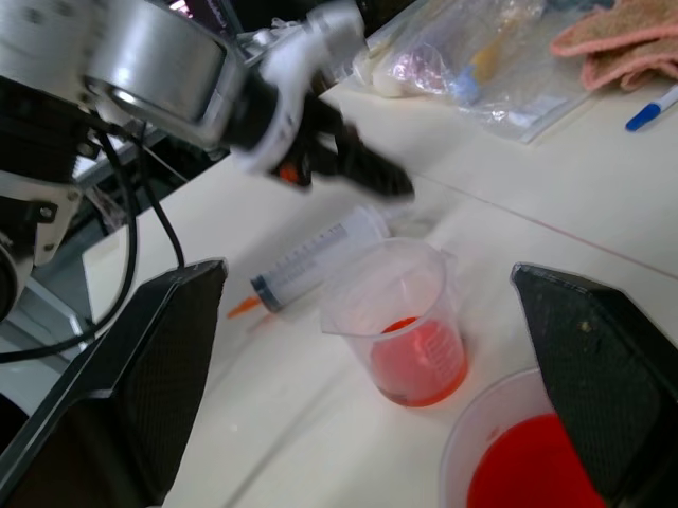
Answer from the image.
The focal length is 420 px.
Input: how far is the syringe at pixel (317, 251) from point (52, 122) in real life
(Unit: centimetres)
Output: 22.6
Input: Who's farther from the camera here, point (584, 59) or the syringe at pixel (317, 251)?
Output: point (584, 59)
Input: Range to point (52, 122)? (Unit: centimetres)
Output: 20.8
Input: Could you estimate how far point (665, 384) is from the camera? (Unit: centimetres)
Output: 5.6
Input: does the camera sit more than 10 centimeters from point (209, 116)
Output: Yep
